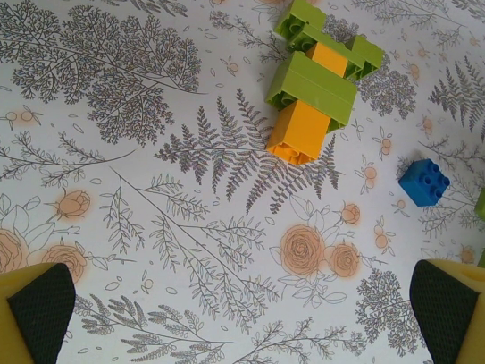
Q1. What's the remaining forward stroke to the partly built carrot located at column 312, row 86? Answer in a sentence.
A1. Measured along the approach axis, the fingertips are short of the partly built carrot located at column 312, row 86 by 7.9 inches.

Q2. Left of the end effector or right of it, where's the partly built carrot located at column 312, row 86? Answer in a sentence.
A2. Horizontally, the partly built carrot located at column 312, row 86 is offset from the gripper to the right.

